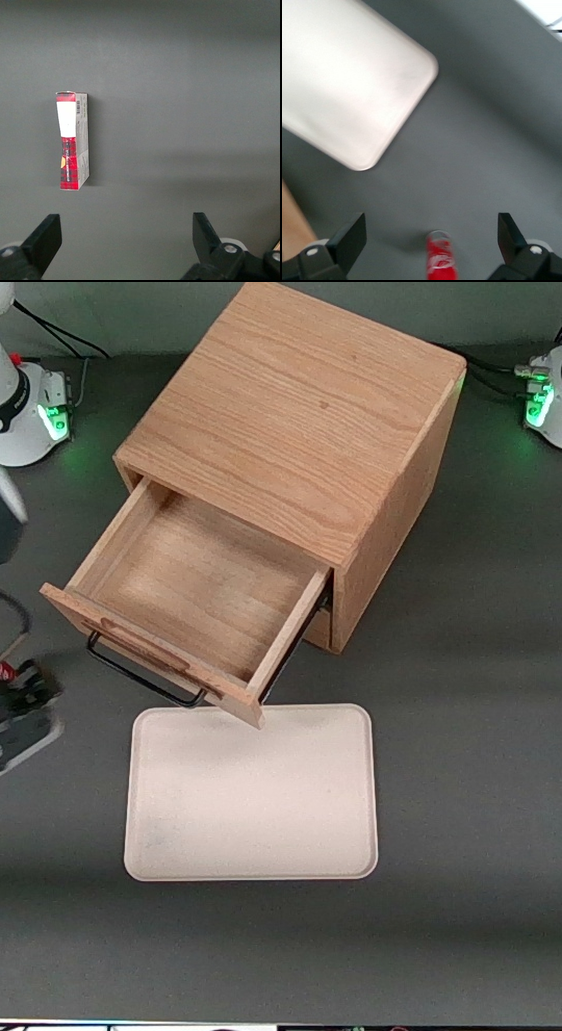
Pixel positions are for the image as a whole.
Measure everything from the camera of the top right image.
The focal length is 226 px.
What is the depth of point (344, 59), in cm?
42.9
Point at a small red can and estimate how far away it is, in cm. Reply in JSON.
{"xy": [441, 262], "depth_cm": 40.0}
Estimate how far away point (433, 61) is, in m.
0.444
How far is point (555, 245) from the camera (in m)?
0.526
